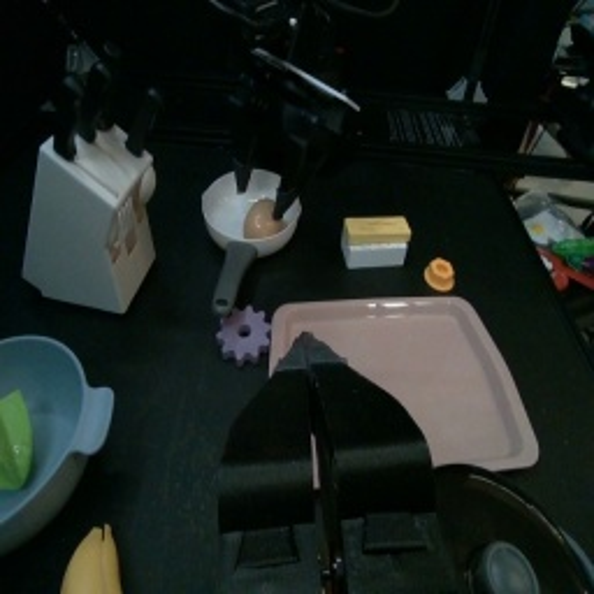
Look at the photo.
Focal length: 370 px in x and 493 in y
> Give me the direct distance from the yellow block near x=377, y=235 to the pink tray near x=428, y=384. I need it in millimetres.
Roughly 136 mm
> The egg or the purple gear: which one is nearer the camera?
The purple gear
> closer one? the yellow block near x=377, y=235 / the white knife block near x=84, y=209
The white knife block
